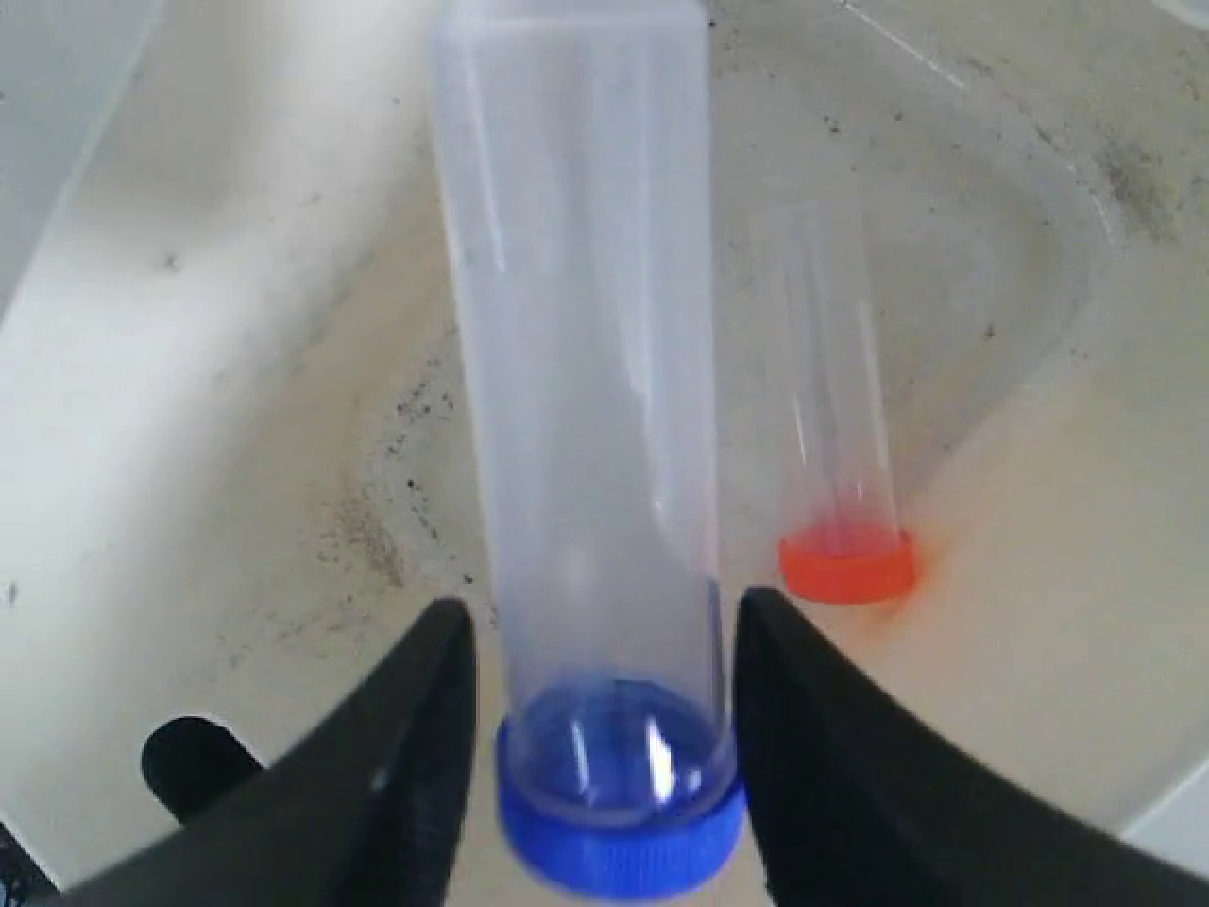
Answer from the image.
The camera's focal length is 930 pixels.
Grasp planning: width of the orange cap, in centimeters? Answer in JSON. Answer: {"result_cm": 2.2}
what length is the orange cap
Use centimeters. Answer in JSON. Answer: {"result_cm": 3.8}
